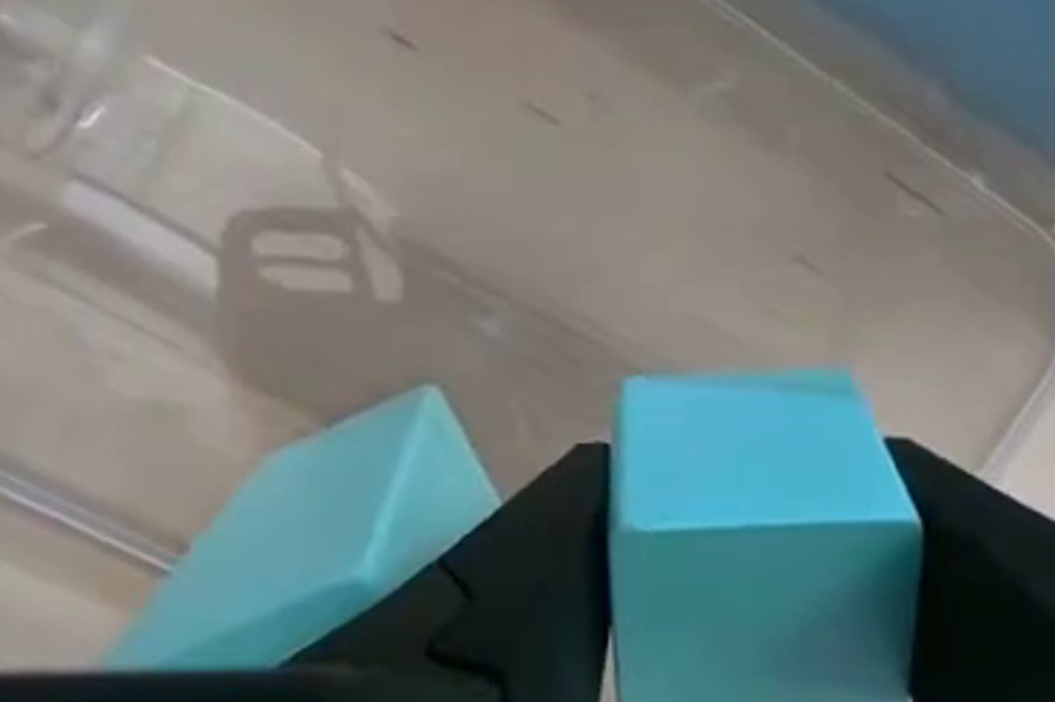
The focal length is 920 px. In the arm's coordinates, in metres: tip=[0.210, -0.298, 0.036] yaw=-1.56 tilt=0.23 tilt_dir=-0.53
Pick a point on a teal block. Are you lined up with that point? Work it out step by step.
Teal block: at (763, 532)
Spot straight below the gripper: (753, 479)
Gap right in the image ≈ -0.005 m
Gap up in the image ≈ 0.004 m
Image right, in the arm's axes = (cos(yaw), sin(yaw)) = (cos(-1.56), sin(-1.56)) = (0.011, -1.000)
Image up, in the arm's axes = (-sin(yaw), cos(yaw)) = (1.000, 0.011)
Move = gap right · image right + gap up · image up = -0.005 · (0.011, -1.000) + 0.004 · (1.000, 0.011) = (0.004, 0.005) m
New position = tip + move = (0.210, -0.298) + (0.004, 0.005) = (0.214, -0.293) m
Distance to move = √(0.004² + 0.005²) = 0.006 m
Lined up (within 0.02 m)? 0.006 < 0.02, so yes
